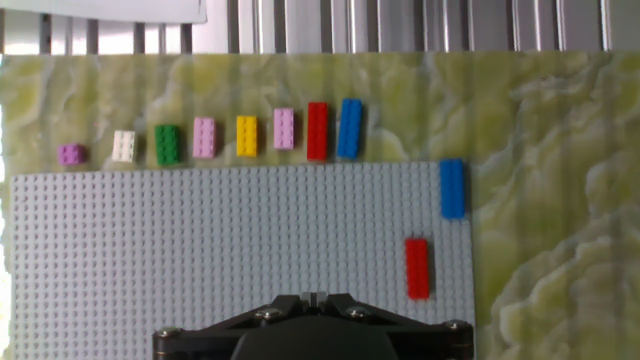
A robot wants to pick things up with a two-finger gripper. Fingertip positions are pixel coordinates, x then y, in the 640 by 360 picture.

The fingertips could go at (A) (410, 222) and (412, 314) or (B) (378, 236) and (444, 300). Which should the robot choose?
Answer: A

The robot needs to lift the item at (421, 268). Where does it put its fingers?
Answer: [[392, 269], [440, 265]]

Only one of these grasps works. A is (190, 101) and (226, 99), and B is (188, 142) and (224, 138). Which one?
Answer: B

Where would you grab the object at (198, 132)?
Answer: [[190, 115], [223, 162]]

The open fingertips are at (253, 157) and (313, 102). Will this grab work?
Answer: No

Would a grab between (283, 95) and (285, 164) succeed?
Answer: Yes

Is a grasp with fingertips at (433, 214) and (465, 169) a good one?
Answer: No

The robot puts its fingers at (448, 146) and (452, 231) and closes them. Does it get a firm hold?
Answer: Yes

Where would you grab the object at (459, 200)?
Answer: [[425, 188], [472, 188]]

